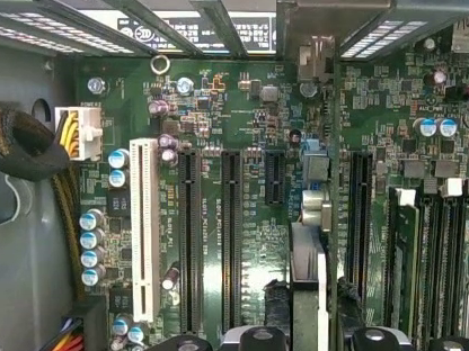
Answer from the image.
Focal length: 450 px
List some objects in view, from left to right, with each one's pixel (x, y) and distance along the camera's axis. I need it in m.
multicolored cable bundle: [67, 133]; 0.183 m
white power connector: [89, 118]; 0.195 m

